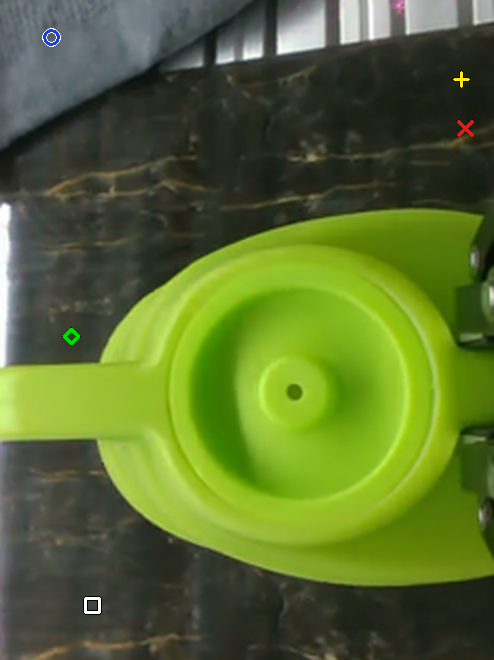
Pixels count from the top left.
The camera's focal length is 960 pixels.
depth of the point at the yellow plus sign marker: 58.5 cm
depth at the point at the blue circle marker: 64.0 cm
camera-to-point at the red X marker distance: 57.8 cm
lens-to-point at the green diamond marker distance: 60.3 cm
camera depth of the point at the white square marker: 55.9 cm
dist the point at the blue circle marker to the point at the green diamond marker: 20.2 cm
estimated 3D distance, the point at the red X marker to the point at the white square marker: 35.8 cm
